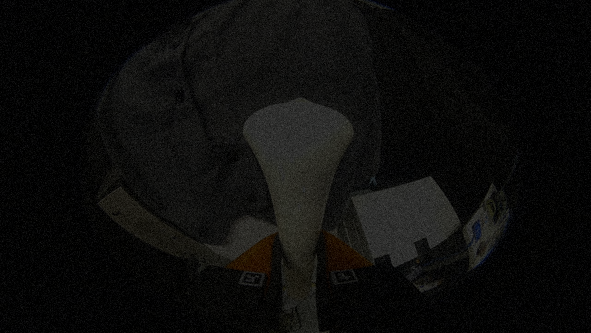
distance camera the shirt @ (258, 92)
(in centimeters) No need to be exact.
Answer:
14
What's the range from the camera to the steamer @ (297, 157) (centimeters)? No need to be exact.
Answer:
12
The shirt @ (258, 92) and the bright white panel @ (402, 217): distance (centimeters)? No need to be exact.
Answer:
67
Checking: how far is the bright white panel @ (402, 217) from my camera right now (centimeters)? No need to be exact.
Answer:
50
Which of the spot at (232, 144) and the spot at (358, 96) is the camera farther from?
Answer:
spot at (232, 144)
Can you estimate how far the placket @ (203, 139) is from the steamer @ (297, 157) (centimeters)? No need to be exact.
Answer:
12
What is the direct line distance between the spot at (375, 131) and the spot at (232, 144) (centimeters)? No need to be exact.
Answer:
20
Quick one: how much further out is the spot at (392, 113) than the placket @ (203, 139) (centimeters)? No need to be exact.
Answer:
57
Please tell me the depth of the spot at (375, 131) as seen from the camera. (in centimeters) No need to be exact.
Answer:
20
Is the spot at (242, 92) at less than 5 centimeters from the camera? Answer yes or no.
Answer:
no
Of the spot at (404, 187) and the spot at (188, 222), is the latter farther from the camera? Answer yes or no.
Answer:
no
